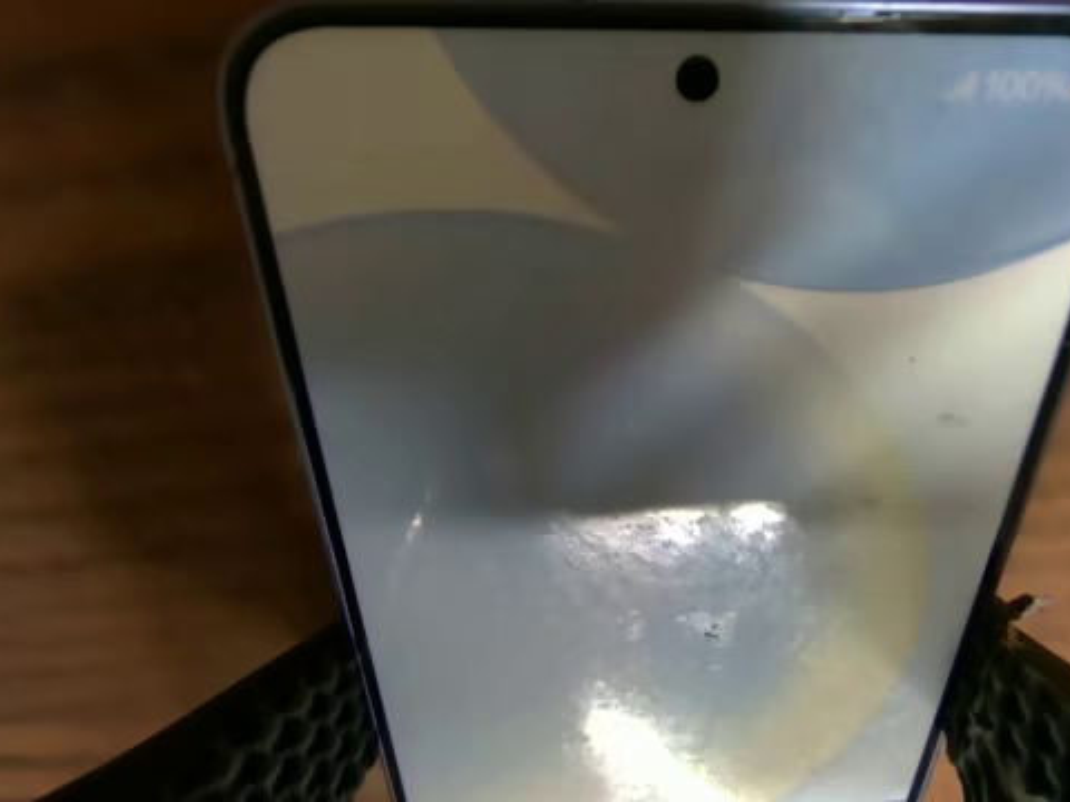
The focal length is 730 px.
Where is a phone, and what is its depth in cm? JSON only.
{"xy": [685, 246], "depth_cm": 6.4}
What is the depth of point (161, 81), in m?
0.062
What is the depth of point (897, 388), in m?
0.071
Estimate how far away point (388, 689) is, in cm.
9.0
